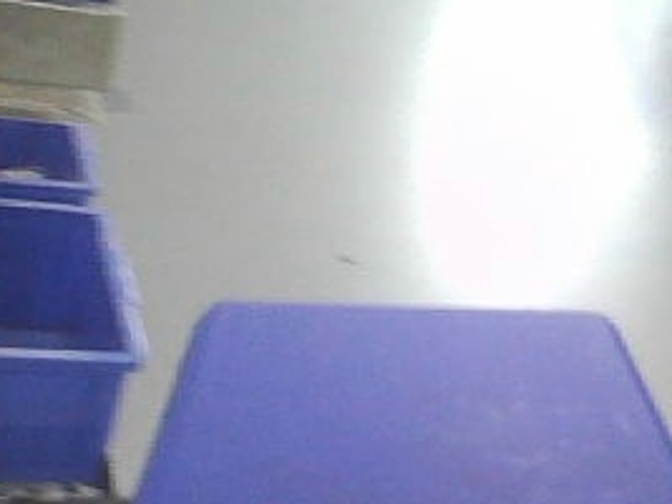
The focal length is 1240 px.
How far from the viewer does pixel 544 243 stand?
7.222ft

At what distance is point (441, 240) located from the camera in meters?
2.193

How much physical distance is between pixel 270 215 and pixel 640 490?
2156 millimetres

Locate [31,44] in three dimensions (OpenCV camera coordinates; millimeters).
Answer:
(-236, -162, 990)

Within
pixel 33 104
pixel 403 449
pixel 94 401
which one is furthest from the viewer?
pixel 94 401

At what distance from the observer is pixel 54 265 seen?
146.0 cm

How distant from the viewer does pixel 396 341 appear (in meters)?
0.110

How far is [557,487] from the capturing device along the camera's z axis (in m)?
0.092

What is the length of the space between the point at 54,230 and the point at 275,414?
1375 millimetres

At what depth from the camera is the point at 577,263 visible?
214.3 cm

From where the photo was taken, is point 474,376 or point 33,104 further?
point 33,104

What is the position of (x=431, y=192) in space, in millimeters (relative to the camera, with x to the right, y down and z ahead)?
(180, -112, 2349)

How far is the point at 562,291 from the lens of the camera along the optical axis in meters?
2.061

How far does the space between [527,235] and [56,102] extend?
133.0 cm

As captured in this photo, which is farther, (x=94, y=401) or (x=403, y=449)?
(x=94, y=401)

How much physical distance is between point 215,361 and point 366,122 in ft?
8.331

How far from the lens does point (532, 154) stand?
2532 mm

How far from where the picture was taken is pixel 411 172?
242.1cm

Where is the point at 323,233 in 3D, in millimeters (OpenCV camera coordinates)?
(-22, -33, 2192)

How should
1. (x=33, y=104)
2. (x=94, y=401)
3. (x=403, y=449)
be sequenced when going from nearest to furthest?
(x=403, y=449)
(x=33, y=104)
(x=94, y=401)

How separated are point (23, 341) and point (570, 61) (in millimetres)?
1886

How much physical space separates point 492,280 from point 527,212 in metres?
0.266
